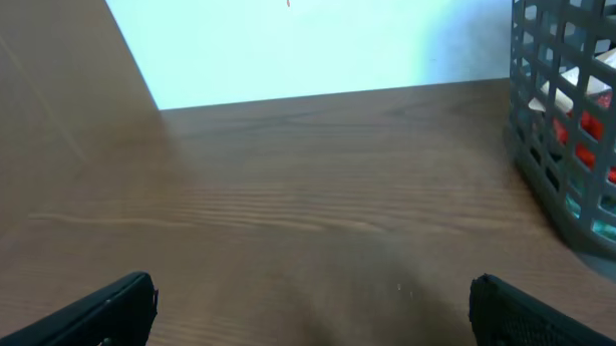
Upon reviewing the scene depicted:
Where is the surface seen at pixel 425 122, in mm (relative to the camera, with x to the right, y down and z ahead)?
(173, -74, 477)

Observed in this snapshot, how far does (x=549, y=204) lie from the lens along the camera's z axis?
0.29 m

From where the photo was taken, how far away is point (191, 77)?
67.9 centimetres

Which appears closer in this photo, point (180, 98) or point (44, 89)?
point (44, 89)

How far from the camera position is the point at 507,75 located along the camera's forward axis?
54.5cm

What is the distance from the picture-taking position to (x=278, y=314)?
27.3 cm

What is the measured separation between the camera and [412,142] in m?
0.44

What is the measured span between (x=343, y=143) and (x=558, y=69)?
0.28m

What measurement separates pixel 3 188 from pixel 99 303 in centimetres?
53.7

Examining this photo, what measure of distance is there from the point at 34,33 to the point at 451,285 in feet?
2.15

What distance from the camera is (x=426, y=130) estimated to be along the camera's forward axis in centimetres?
46.1

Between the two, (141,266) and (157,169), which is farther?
(157,169)

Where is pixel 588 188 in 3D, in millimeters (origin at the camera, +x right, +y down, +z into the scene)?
(190, 10, 216)

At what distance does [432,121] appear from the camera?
476mm

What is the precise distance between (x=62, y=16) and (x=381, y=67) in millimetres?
540

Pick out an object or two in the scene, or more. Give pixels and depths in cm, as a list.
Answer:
- plain white wall (309, 44): 58.7 cm

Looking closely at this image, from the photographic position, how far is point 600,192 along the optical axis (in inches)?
8.17

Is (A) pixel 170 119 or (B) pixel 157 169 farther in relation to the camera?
(A) pixel 170 119
